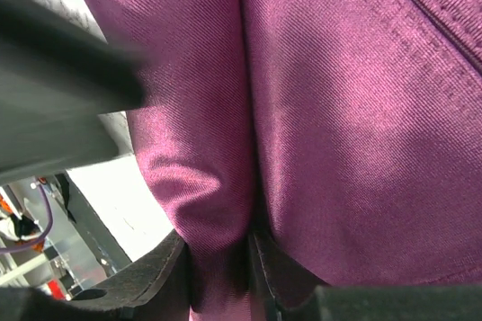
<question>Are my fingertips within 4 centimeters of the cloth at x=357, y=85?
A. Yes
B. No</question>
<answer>B. No</answer>
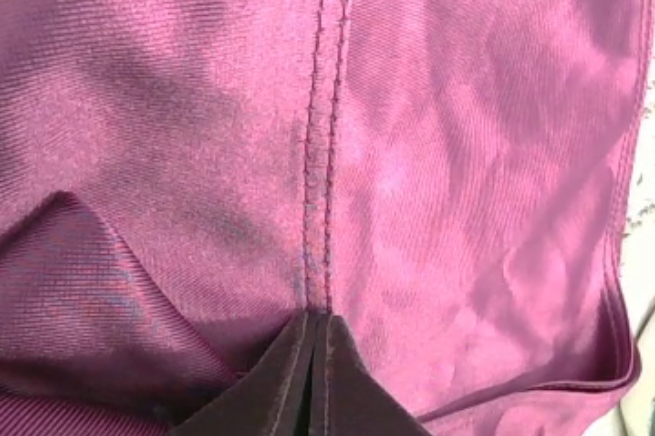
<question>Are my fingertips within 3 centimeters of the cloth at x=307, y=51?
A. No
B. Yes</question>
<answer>A. No</answer>
